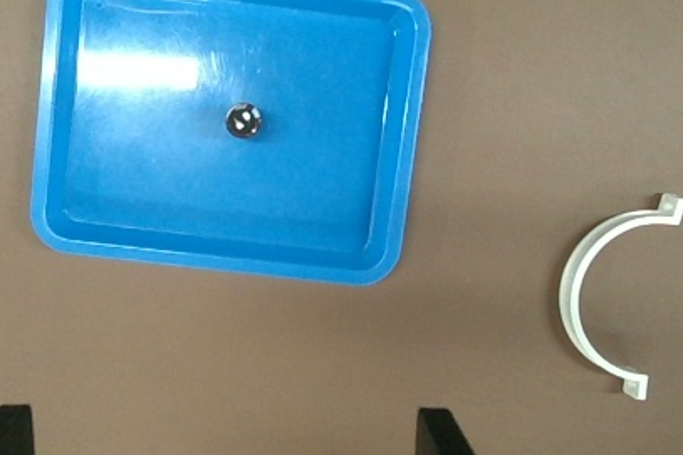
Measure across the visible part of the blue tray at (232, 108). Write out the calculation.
True span ~ 33.3 cm
Opposite edges: (40, 97), (415, 140)
Apparent span = sqrt((415 - 40)**2 + (140 - 97)**2) = 377 px
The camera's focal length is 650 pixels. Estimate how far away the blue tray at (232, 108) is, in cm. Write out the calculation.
Distance = focal length * true span / apparent span = 650 * 33.3 / 377 = 57.4 cm
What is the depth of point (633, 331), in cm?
63.6
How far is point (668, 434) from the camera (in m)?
0.65
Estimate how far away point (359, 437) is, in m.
0.64
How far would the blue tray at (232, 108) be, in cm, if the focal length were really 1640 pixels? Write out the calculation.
Distance = focal length * true span / apparent span = 1640 * 33.3 / 377 = 144.9 cm
